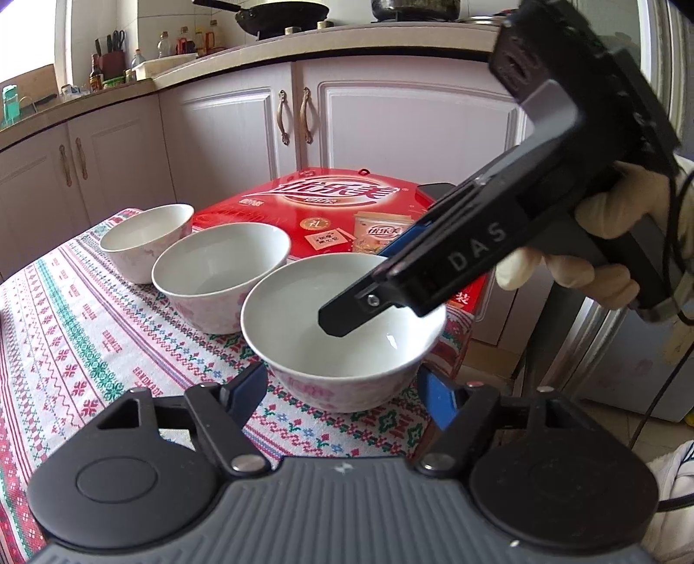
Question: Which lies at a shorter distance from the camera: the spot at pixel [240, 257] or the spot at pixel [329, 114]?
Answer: spot at pixel [240, 257]

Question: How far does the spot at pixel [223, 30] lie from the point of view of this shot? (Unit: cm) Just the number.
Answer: 107.5

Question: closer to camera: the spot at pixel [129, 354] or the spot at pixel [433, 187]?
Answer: spot at pixel [129, 354]

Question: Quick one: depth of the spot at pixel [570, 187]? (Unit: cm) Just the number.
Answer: 8.3

